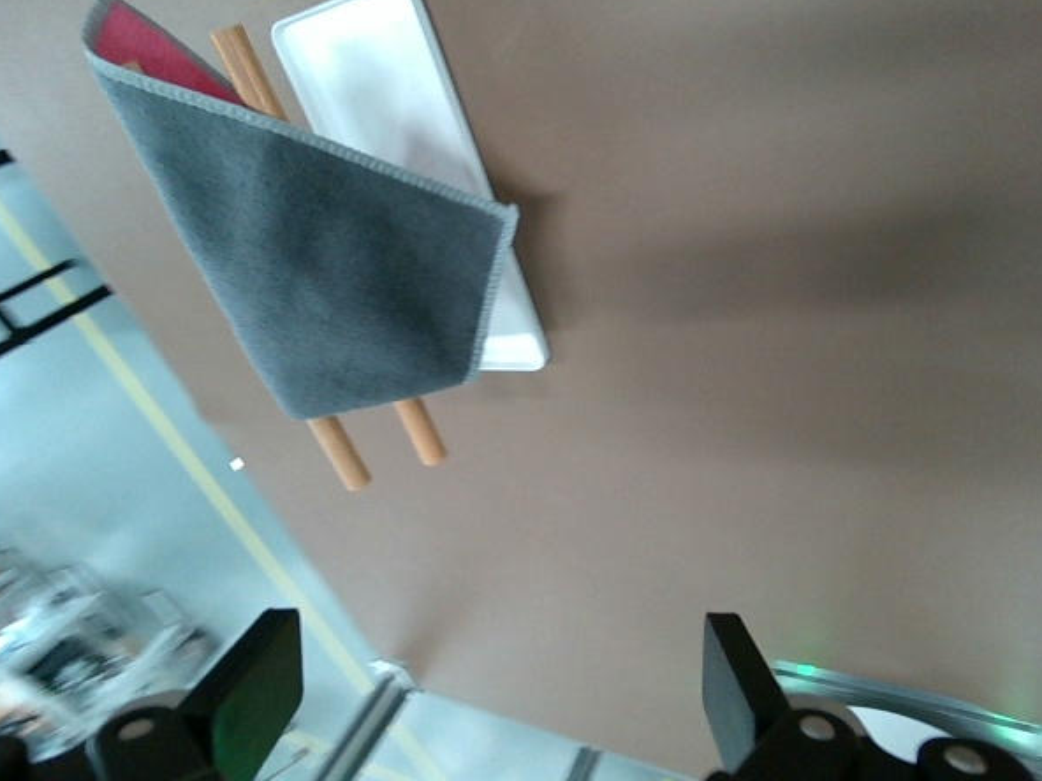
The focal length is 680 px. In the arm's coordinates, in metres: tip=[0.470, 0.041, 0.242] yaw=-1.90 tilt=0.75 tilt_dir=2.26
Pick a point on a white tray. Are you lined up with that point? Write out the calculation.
White tray: at (361, 55)
Going straight down, the gripper lands at: (744, 198)
Error right in the image ≈ -0.219 m
Error up in the image ≈ 0.044 m
Image right, in the arm's axes = (cos(yaw), sin(yaw)) = (cos(-1.90), sin(-1.90)) = (-0.323, -0.946)
Image up, in the arm's axes = (-sin(yaw), cos(yaw)) = (0.946, -0.323)
Move = error right × image right + error up × image up = -0.219 × (-0.323, -0.946) + 0.044 × (0.946, -0.323) = (0.112, 0.193) m
Target = tip + move = (0.470, 0.041) + (0.112, 0.193) = (0.582, 0.234) m
Length of the move = √(0.112² + 0.193²) = 0.223 m
Lined up (within 0.02 m)? 0.223 ≥ 0.02, so no
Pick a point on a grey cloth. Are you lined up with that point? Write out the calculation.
Grey cloth: at (351, 270)
Going straight down, the gripper lands at: (744, 198)
Error right in the image ≈ -0.160 m
Error up in the image ≈ -0.022 m
Image right, in the arm's axes = (cos(yaw), sin(yaw)) = (cos(-1.90), sin(-1.90)) = (-0.323, -0.946)
Image up, in the arm's axes = (-sin(yaw), cos(yaw)) = (0.946, -0.323)
Move = error right × image right + error up × image up = -0.160 × (-0.323, -0.946) + (-0.022) × (0.946, -0.323) = (0.031, 0.158) m
Target = tip + move = (0.470, 0.041) + (0.031, 0.158) = (0.501, 0.199) m
Length of the move = √(0.031² + 0.158²) = 0.161 m
Lined up (within 0.02 m)? 0.161 ≥ 0.02, so no
